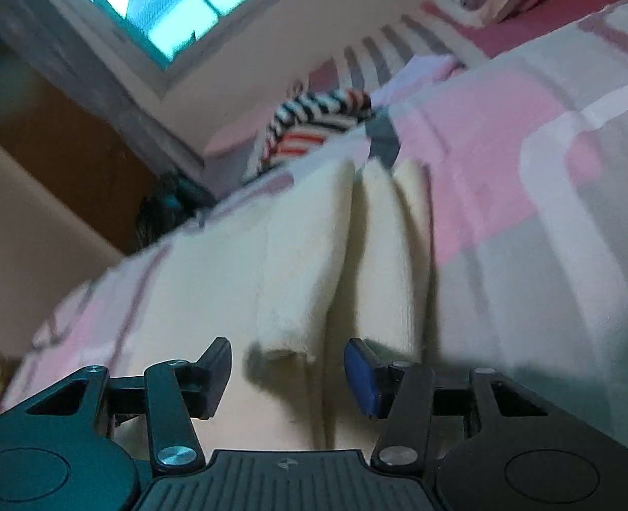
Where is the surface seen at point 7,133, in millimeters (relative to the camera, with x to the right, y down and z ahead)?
(-2074, -849, 1831)

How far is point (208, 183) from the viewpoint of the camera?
1528mm

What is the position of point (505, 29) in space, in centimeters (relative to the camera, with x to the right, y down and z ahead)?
(55.2, -62.8, 81.4)

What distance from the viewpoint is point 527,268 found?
0.476 ft

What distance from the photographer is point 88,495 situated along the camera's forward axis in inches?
1.55

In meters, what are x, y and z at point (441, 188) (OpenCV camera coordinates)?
(0.075, -0.039, 0.210)

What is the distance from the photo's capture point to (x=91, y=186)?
213.2 cm

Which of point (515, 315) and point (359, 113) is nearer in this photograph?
point (515, 315)

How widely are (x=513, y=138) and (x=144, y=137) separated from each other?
6.437 ft

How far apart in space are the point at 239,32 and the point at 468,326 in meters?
1.843

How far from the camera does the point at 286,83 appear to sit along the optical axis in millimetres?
1720

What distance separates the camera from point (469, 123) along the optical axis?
0.760 feet

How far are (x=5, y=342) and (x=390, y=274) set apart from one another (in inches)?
96.42

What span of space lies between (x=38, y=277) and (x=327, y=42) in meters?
2.270

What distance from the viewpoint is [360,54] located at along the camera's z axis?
139.4 centimetres

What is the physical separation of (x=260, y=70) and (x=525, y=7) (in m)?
1.277

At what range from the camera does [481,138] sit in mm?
215

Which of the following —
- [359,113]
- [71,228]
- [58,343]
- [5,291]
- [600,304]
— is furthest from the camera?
[71,228]

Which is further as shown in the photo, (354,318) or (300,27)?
(300,27)

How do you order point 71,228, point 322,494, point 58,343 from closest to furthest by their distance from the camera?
point 322,494
point 58,343
point 71,228

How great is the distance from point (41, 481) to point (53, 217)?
9.481ft

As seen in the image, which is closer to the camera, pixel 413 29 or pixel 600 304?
pixel 600 304

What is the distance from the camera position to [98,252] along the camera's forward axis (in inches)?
98.20
